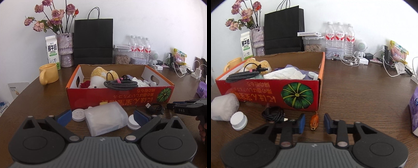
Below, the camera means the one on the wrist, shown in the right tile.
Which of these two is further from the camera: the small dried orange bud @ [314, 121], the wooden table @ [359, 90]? the wooden table
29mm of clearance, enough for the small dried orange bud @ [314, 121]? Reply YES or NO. YES
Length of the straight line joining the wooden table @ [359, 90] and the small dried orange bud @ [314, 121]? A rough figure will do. about 17cm
